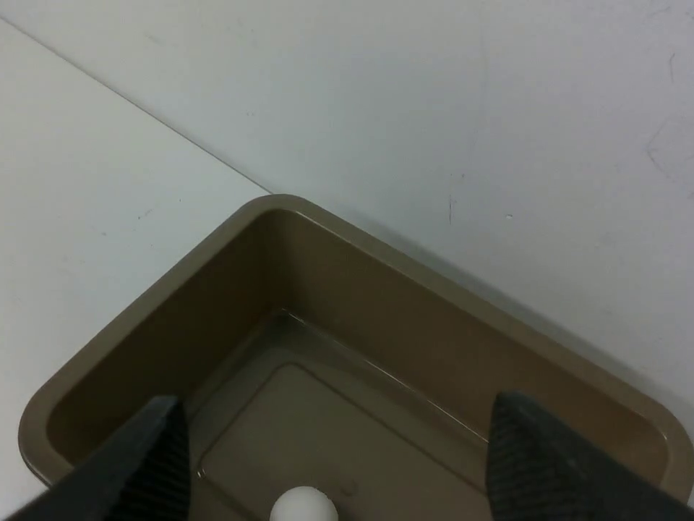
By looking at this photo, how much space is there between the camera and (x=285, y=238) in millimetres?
441

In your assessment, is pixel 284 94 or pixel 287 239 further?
pixel 284 94

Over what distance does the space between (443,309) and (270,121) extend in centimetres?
21.4

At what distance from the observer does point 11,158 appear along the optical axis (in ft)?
1.899

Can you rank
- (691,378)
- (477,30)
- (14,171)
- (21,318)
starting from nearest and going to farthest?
(477,30) → (691,378) → (21,318) → (14,171)

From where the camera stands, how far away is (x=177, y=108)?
23.15 inches

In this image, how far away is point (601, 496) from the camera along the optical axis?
83 mm

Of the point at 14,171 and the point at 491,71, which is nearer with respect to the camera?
the point at 491,71

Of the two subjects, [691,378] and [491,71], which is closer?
[491,71]

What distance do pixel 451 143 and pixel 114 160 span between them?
32.8 cm

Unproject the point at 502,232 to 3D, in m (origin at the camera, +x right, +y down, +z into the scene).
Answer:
(0.103, -0.018, 0.439)

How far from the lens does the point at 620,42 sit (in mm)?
327

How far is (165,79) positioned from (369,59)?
0.232 m

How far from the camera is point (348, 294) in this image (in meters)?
0.443

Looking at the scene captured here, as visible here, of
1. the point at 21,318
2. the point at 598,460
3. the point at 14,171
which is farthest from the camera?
the point at 14,171

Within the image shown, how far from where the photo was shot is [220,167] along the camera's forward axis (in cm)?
60.4

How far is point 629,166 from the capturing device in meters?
0.362

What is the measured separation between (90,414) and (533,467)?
32.1cm

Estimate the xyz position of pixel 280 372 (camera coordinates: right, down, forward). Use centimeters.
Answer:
(-4.8, 8.0, 46.5)

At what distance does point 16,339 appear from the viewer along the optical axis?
46.0cm

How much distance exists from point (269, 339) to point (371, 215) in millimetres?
124

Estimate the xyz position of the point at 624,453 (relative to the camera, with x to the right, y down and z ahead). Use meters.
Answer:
(0.165, 0.115, 0.399)

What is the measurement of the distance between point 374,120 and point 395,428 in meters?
0.210
